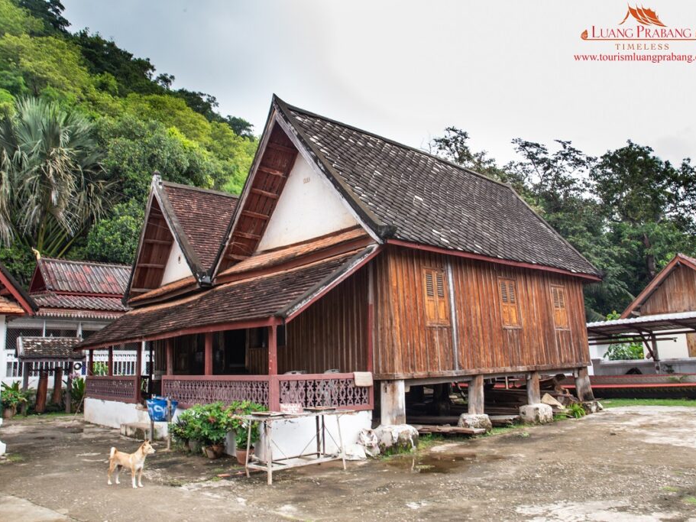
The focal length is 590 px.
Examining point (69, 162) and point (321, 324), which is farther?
point (69, 162)

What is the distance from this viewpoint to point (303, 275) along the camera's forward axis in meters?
11.8

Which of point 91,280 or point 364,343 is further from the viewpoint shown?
point 91,280

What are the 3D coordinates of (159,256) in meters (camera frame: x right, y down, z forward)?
(-5.86, -0.14, 18.51)

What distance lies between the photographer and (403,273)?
1166 cm

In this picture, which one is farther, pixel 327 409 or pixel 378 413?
pixel 378 413

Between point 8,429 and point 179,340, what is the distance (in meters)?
5.03

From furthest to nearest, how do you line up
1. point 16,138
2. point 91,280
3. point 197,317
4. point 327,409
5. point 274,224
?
1. point 16,138
2. point 91,280
3. point 274,224
4. point 197,317
5. point 327,409

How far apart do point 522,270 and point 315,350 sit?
5.70m

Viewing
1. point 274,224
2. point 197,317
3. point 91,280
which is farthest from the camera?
point 91,280

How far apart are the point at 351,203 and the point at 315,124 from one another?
136 inches

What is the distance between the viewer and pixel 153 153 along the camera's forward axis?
1411 inches

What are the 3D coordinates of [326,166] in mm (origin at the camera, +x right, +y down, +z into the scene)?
(-430, -1895, 11980)

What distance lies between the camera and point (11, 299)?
1176cm

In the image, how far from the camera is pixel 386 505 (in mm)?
7161

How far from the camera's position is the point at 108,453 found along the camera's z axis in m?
12.1

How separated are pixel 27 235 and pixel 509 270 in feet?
97.5

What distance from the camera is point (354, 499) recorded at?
7527mm

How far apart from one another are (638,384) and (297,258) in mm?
13623

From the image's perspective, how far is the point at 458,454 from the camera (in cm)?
1056

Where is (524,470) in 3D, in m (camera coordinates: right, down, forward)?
(2.67, 3.16, 8.97)

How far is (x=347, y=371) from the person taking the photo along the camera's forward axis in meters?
11.8

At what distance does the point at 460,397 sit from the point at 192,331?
1215 cm
